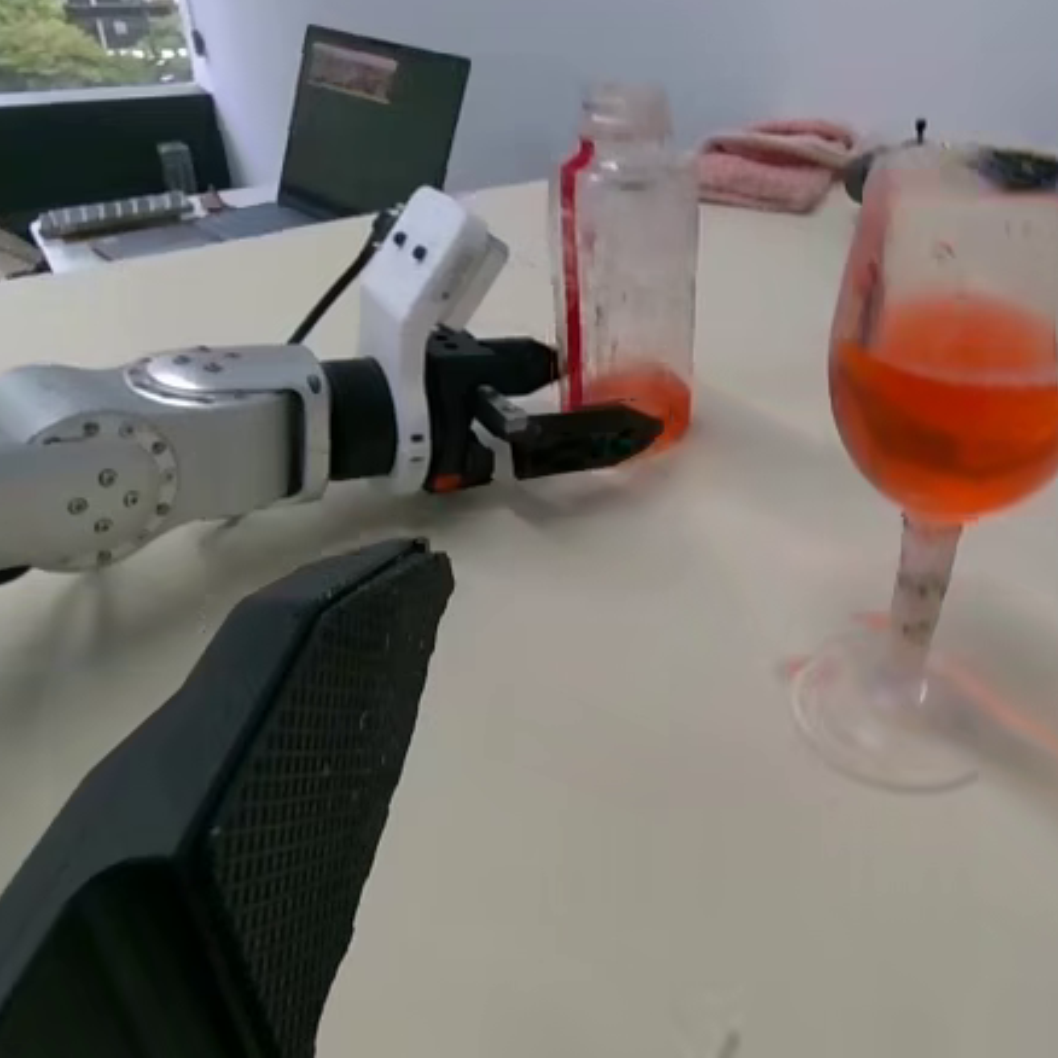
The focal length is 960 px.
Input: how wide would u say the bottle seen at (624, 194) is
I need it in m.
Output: 0.057 m
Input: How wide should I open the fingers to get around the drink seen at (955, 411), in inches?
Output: 2.2 in
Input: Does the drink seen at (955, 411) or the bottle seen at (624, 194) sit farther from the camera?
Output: the bottle
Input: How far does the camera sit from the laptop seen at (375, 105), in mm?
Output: 996 mm
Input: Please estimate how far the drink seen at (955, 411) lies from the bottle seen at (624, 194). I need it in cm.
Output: 18.7 cm
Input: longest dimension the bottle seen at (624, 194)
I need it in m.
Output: 0.125 m
